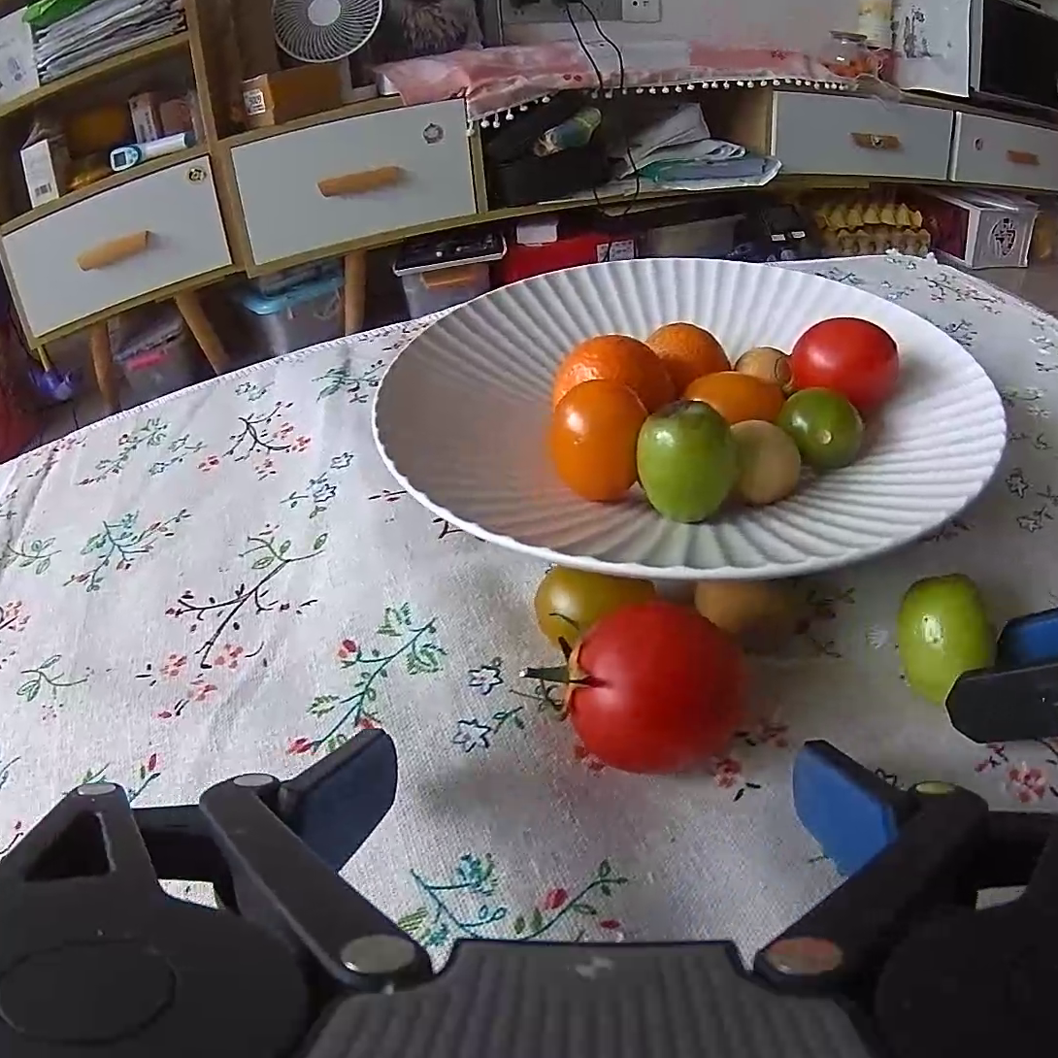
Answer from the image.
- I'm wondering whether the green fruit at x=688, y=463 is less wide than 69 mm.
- yes
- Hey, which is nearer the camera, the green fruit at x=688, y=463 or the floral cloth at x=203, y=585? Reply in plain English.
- The green fruit sits closer.
